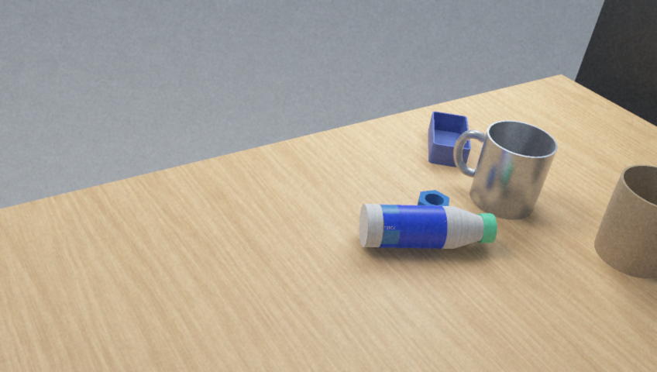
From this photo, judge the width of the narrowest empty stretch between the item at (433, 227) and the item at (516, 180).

about 40 mm

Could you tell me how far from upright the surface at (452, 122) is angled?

about 0°

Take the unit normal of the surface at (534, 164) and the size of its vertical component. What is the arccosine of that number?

about 90°

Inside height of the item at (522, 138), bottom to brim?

about 80 mm

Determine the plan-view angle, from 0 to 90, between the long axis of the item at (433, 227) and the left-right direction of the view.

about 6°

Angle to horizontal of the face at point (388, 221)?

about 38°

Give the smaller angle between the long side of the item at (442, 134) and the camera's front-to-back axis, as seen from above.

about 2°

